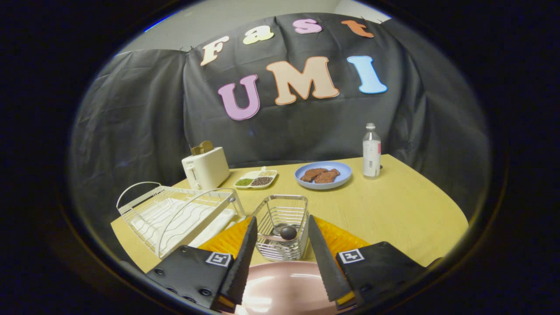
Q1. Measured from the camera, is the spot at x=203, y=98 farther than the spot at x=332, y=160? Write 1 for yes and 0 for no.
A1. 1

Q2. Would the spot at x=307, y=258 be farther from the viewpoint than the spot at x=171, y=107? Write 1 for yes and 0 for no.
A2. 0

Q3. please estimate depth for the spot at x=300, y=258
Reply in plain English.
A3. Somewhere near 19.2 cm.

